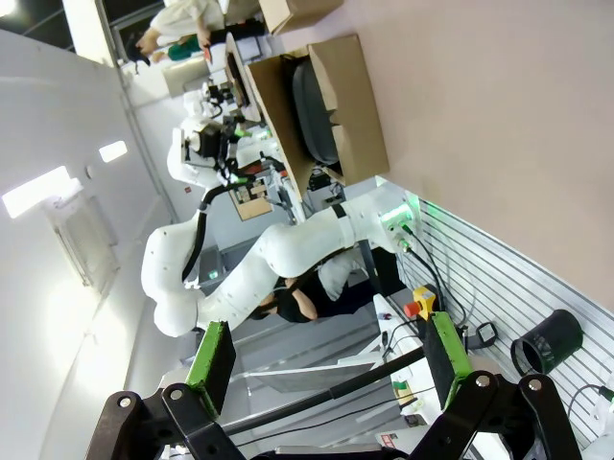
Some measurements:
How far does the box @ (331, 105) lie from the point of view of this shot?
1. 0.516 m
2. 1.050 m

1

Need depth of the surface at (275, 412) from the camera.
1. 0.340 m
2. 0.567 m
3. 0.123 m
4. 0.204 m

2

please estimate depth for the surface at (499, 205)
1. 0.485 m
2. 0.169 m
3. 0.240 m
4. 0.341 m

4

